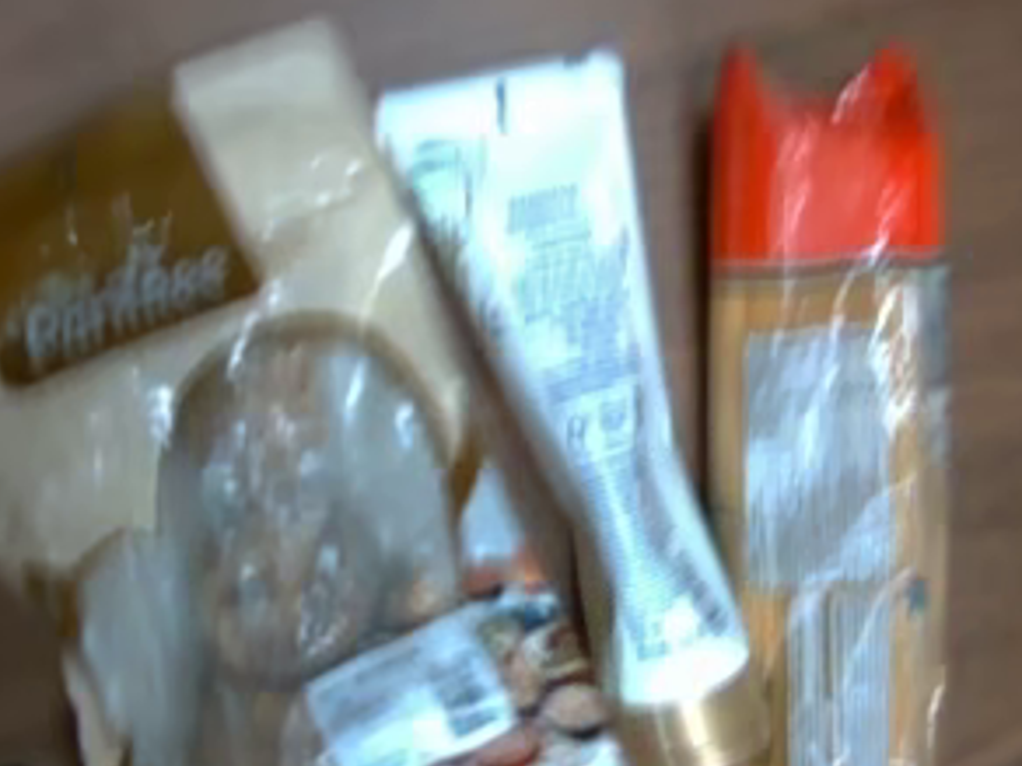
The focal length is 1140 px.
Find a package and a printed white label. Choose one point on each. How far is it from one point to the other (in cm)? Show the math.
Package: at (827, 323), depth ≈ 34.1 cm
Printed white label: at (407, 704), depth ≈ 32.8 cm
Offset in the image plane ≈ 16.6 cm
Depth offset = 34.1 - 32.8 = 1.3 cm
Straight-line distance = √(offset in the image plane² + depth offset²) = √(16.6² + 1.3²) = 16.7 cm
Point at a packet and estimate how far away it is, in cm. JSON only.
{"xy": [509, 141], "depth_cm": 32.7}
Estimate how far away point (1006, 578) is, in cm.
41.5
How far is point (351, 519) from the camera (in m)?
0.33
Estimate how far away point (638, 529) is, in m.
0.32
